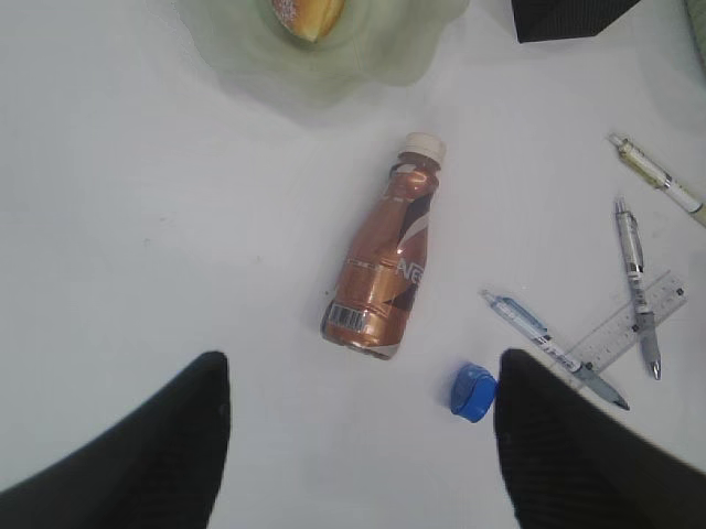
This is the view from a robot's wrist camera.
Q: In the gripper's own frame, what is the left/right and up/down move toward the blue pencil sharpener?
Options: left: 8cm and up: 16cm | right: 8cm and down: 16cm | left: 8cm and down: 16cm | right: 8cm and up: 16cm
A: right: 8cm and down: 16cm
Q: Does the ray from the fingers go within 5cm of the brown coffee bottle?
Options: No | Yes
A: No
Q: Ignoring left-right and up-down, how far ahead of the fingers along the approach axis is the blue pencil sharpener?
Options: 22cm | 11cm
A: 22cm
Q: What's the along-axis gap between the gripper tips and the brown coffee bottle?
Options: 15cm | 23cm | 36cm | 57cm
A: 23cm
